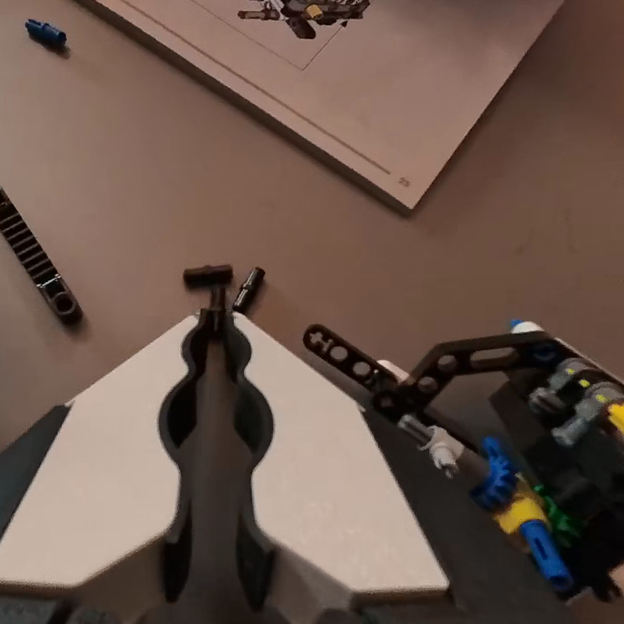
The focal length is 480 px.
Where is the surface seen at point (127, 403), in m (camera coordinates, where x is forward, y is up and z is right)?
(0.089, -0.018, -0.037)

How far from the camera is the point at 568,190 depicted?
0.679 ft

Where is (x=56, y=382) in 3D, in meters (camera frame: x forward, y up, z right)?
(0.134, -0.022, -0.079)

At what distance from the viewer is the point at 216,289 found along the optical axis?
0.513 ft

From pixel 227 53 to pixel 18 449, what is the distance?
0.169m

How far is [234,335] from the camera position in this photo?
0.124 metres

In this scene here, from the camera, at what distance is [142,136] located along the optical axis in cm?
17.3

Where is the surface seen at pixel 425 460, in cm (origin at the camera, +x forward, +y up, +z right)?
(8.7, -2.6, 1.8)

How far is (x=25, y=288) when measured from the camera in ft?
0.467

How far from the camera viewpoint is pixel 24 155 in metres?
0.159

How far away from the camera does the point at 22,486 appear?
67mm

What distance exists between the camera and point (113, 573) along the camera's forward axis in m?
0.058

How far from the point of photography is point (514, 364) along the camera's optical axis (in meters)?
0.139
